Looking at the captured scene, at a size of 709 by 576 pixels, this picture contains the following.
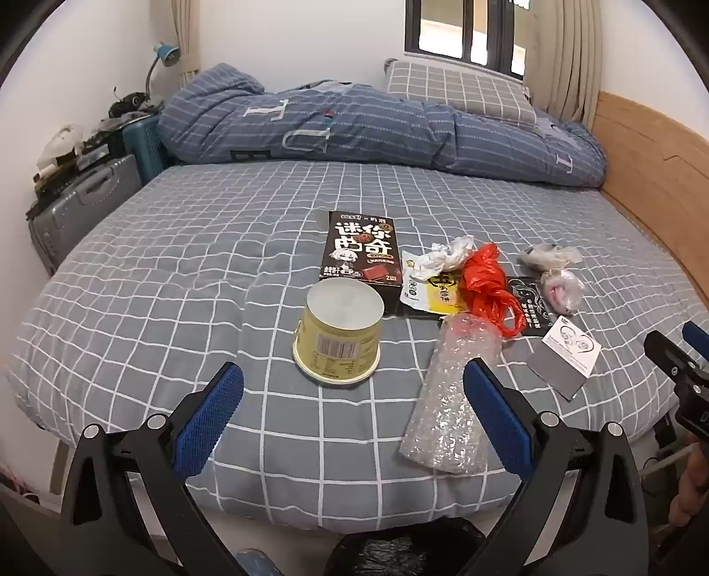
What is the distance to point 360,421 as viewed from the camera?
21.3 centimetres

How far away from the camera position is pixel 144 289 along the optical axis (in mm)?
314

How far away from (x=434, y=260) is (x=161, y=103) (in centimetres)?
123.9

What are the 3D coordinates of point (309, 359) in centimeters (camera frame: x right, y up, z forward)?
(-3.7, -6.0, 23.1)

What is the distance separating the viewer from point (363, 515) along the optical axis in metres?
0.17

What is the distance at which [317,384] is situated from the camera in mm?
235

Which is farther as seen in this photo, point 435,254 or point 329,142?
point 329,142

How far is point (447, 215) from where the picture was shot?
52.6cm

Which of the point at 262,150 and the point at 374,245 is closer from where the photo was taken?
the point at 374,245

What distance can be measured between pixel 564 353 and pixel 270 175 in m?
0.78

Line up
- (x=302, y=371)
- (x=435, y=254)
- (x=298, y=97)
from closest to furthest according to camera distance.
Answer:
1. (x=302, y=371)
2. (x=435, y=254)
3. (x=298, y=97)

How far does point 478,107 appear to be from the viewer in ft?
2.47

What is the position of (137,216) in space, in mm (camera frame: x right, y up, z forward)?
(-544, 189, 516)

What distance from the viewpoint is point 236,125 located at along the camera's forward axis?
2.403 feet

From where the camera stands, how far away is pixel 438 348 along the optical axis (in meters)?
0.23

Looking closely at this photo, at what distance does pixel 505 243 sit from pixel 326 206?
0.36m

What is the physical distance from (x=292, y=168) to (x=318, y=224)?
400 mm
